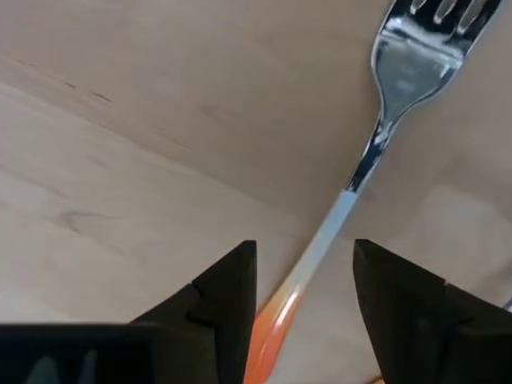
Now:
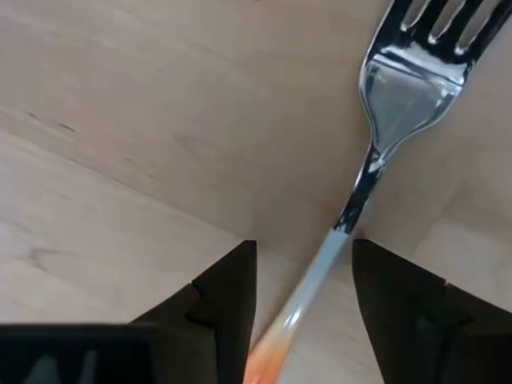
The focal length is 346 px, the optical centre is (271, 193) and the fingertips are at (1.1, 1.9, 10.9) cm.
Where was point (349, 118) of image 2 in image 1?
[359, 89]
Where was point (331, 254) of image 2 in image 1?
[341, 215]
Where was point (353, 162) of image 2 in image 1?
[362, 130]
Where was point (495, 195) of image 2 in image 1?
[487, 161]
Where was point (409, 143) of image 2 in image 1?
[413, 113]
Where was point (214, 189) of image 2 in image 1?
[233, 154]
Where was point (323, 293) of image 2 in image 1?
[331, 253]
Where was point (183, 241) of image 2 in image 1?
[204, 202]
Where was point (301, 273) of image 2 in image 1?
[311, 236]
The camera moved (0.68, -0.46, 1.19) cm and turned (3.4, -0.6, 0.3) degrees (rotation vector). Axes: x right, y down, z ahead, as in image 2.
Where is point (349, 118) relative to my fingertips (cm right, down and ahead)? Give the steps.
Same point in image 1: (359, 89)
Lens distortion: small, but the point shifts too little to triangulate reliably
Estimated depth ≈ 9.4 cm
Right of the camera = (x - centre x) × depth / focal length = (349 - 271) × 9.4 / 346 = 2.1 cm
Down from the camera = (y - centre y) × depth / focal length = (118 - 193) × 9.4 / 346 = -2.0 cm
From the fingertips = (right, down, depth) - fingertips = (2.1, -2.0, 9.4) - (1.1, 1.9, 10.9) = (1.0, -3.9, -1.5) cm
Between the fingers? no
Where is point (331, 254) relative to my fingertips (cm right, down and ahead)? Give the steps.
Same point in image 1: (341, 215)
Lens distortion: small
Corrected for the turn = (341, 215) rotated by (-3.4, 0.6, -0.3) degrees = (345, 235)
Disparity in y = 235 - 254 = -19 px
Pixels from centre = 235 - 193 = 42 px
Depth = (focal length × move down - pixels from centre × move ahead) / disparity = (346 × (-0.46) - 42 × 1.19) / (-19) = (-159.16 - 49.98) / (-19) = -209.14 / (-19) = 11.0 cm
Right of the camera = (x - centre x) × depth / focal length = (331 - 271) × 11.0 / 346 = 1.9 cm
Down from the camera = (y - centre y) × depth / focal length = (254 - 193) × 11.0 / 346 = 1.9 cm
From the fingertips = (right, down, depth) - fingertips = (1.9, 1.9, 11.0) - (1.1, 1.9, 10.9) = (0.8, 0.0, 0.1) cm
Between the fingers? yes
